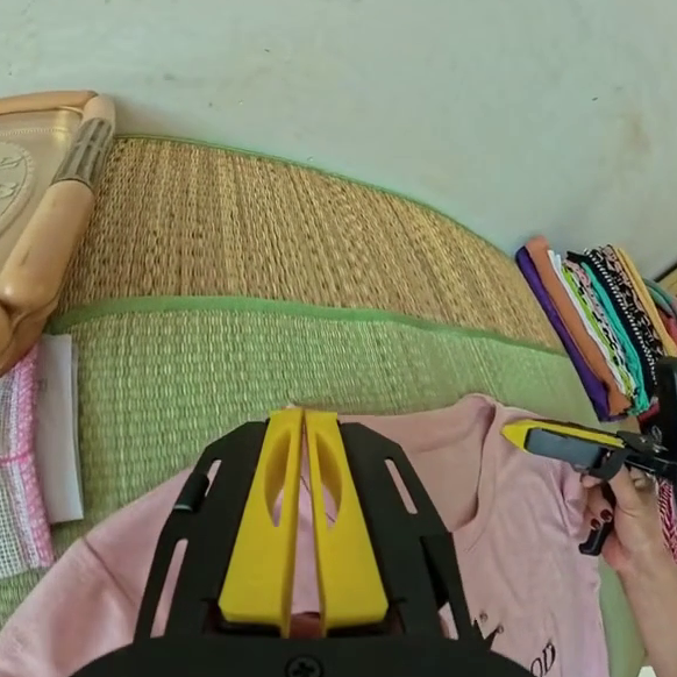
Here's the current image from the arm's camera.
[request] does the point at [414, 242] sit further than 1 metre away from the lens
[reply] No
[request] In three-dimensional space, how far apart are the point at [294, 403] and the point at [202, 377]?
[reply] I'd say 0.073 metres.
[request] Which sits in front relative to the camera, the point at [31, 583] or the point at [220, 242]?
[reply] The point at [31, 583] is closest.
